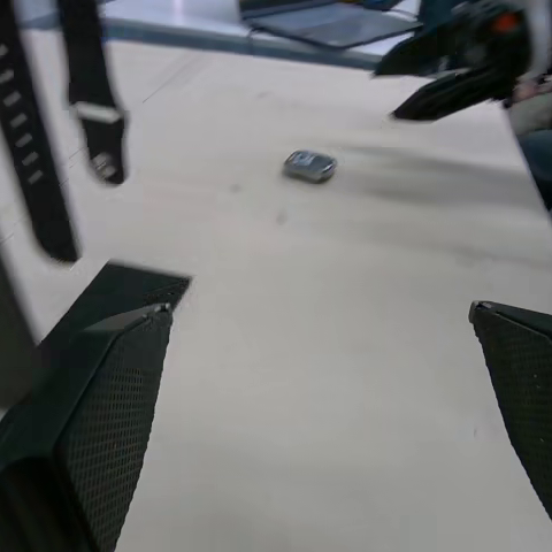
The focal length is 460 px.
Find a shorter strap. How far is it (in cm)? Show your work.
Location: (96, 92)
Edges: (69, 97), (111, 87)
Apparent size = √((111 - 69)² + (97 - 87)²) = 43 px
Actual size ≈ 1.6 cm
Distance = focal length · actual size / apparent size = 460 · 1.6 / 43 = 17.1 cm
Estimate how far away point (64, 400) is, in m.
0.061
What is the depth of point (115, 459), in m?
0.071
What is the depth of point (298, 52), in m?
0.824
